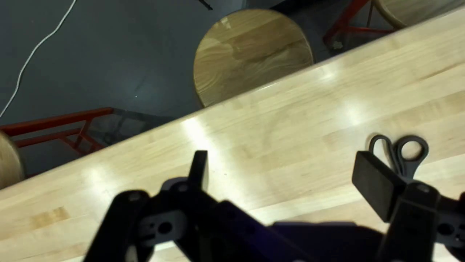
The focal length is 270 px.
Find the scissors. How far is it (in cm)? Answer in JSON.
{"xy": [405, 166], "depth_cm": 35.5}
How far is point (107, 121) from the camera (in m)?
1.67
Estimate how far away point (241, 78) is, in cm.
73.6
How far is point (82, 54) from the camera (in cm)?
162.7
